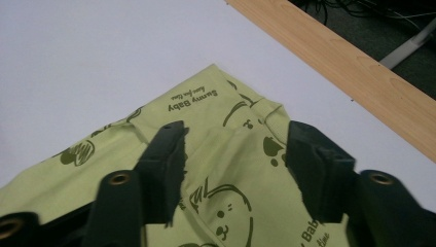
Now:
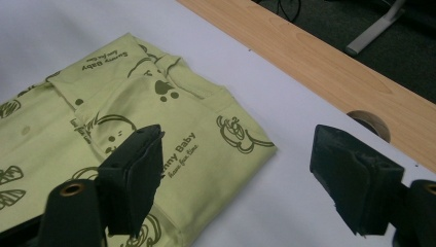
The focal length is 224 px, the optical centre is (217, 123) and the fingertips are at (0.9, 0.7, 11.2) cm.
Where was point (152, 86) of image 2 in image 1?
[260, 145]
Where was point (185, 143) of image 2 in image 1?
[312, 229]
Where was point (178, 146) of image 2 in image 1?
[304, 232]
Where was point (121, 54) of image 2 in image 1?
[210, 92]
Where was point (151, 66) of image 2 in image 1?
[250, 114]
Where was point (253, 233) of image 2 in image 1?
out of view
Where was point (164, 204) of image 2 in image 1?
out of view
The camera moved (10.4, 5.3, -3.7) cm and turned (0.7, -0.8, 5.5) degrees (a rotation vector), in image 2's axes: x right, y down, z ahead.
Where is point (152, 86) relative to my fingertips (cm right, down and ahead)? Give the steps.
Match in image 1: (260, 145)
Lens distortion: small
Corrected for the turn = (260, 145) rotated by (-0.7, 0.8, -5.5) degrees = (265, 143)
Parallax in x = 265 − 152 = 113 px
Pixels from centre = 265 − 217 = 48 px
Depth = (focal length × move right − pixels from centre × move ahead) ÷ parallax = (224 × 10.4 − 48 × (-3.7)) ÷ 113 = (2329.6 − (-177.6)) ÷ 113 = 2507.2 ÷ 113 = 22.2 cm
Right of the camera = (x − centre x) × depth ÷ focal length = (152 − 217) × 22.2 ÷ 224 = -6.4 cm
Down from the camera = (y − centre y) × depth ÷ focal length = (86 − 123) × 22.2 ÷ 224 = -3.7 cm
From the fingertips = (right, down, depth) − fingertips = (-6.4, -3.7, 22.2) − (0.9, 0.7, 11.2) = (-7.3, -4.4, 11.0) cm
Between the fingers? no
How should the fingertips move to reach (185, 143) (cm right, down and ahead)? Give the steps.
Match in image 1: (312, 229)
Lens distortion: small
Corrected for the turn = (312, 229) rotated by (-0.7, 0.8, -5.5) degrees = (326, 223)
Parallax in x = 326 − 185 = 141 px
Pixels from centre = 326 − 217 = 109 px
Depth = (focal length × move right − pixels from centre × move ahead) ÷ parallax = (224 × 10.4 − 109 × (-3.7)) ÷ 141 = (2329.6 − (-403.3)) ÷ 141 = 2732.9 ÷ 141 = 19.4 cm
Right of the camera = (x − centre x) × depth ÷ focal length = (185 − 217) × 19.4 ÷ 224 = -2.8 cm
Down from the camera = (y − centre y) × depth ÷ focal length = (143 − 123) × 19.4 ÷ 224 = 1.7 cm
From the fingertips = (right, down, depth) − fingertips = (-2.8, 1.7, 19.4) − (0.9, 0.7, 11.2) = (-3.7, 1.0, 8.2) cm
Between the fingers? no
